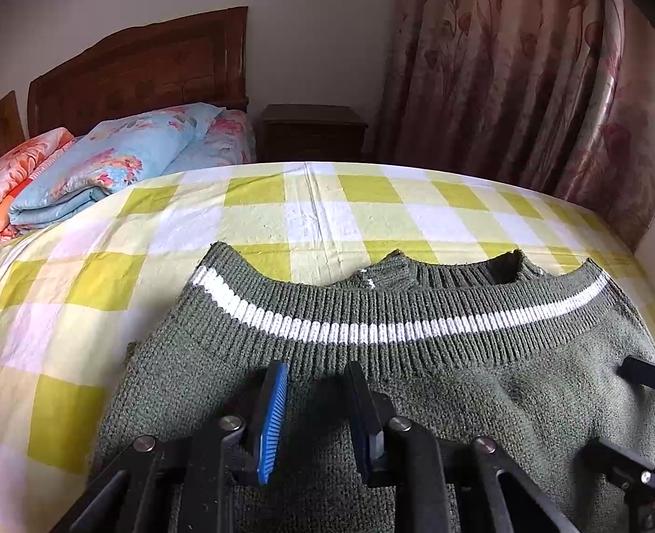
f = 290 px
I want to know how far the point at <396, 427> is from the camera. Reply in plain English.
Roughly 72 millimeters.
Tell me the distance from the viewpoint to the point at <306, 305>. Reply in plain English.
Looks like 140 millimeters.
What is the depth value of the point at <525, 403>? Reply in plain English.
Somewhere near 105 millimeters.
distance camera the point at <310, 252>
Reply in plain English.
Estimated at 204 millimeters.
